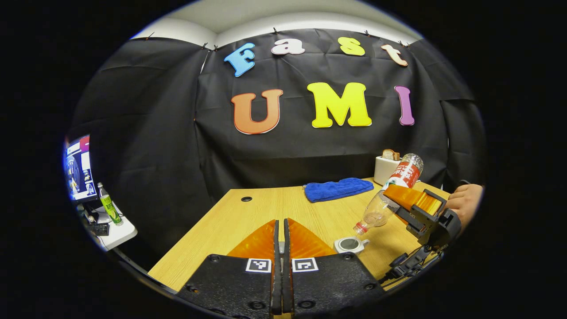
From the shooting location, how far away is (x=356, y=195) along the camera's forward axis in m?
0.560

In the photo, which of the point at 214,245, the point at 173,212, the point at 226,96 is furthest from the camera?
the point at 226,96

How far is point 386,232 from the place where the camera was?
272mm

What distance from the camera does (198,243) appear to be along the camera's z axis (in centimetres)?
28.6

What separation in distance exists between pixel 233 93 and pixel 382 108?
0.881m

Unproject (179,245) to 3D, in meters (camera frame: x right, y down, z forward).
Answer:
(-0.291, 0.273, 0.252)

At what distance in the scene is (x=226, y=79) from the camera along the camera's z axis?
0.729 m

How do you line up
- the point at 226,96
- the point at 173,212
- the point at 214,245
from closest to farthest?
the point at 214,245 < the point at 173,212 < the point at 226,96

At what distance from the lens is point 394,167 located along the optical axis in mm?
493

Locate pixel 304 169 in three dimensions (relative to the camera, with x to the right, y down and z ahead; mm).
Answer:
(118, 46, 728)

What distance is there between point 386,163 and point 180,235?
118.7 centimetres

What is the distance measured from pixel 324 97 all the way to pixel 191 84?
2.721 feet

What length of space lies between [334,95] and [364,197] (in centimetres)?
59.5

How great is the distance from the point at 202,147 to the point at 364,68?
1.145m

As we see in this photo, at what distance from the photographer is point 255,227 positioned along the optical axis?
15.61 inches

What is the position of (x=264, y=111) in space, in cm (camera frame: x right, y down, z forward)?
(-9.3, -30.8, 72.5)

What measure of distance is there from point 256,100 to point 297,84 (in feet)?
0.838

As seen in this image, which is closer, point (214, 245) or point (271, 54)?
point (214, 245)

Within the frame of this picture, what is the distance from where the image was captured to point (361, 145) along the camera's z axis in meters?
0.665

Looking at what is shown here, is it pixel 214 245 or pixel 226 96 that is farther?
pixel 226 96

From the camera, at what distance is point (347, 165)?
2.291ft

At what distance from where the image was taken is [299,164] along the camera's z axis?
0.726 meters

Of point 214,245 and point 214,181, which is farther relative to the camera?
point 214,181
